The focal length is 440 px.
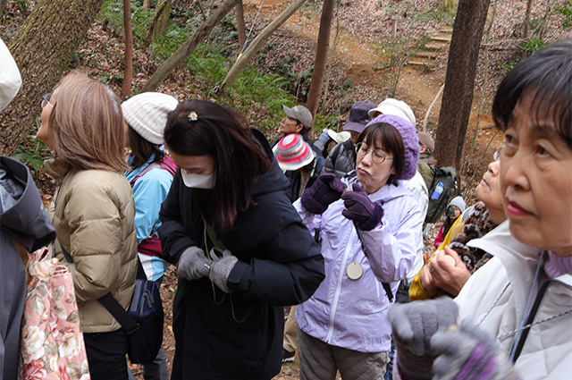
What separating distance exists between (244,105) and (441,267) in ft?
34.3

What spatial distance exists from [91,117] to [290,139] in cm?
246

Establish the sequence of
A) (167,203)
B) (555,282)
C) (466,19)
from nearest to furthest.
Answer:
1. (555,282)
2. (167,203)
3. (466,19)

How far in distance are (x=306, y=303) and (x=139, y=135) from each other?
174 cm

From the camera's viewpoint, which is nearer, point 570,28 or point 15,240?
point 15,240

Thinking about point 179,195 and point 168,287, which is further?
point 168,287

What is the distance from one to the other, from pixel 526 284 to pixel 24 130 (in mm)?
4306

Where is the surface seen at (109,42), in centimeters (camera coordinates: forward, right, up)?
(1102, -447, 373)

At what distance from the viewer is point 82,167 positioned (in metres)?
2.54

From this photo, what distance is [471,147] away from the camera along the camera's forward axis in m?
12.9

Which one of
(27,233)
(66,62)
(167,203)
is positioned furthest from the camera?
(66,62)

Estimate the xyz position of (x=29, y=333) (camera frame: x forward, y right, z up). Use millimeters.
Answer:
(1698, -1003, -562)

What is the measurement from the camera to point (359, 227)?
98.7 inches

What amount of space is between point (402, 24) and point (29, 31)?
61.9 feet

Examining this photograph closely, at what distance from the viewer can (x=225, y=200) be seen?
7.35ft

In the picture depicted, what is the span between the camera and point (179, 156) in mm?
2268

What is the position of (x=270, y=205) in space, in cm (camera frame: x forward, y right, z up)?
(228, -8, -8)

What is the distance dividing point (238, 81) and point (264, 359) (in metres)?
10.6

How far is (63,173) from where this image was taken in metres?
2.61

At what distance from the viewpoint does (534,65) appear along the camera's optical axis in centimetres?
95

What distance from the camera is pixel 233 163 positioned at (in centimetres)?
224

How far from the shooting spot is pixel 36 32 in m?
4.11

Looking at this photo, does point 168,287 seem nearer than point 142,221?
No
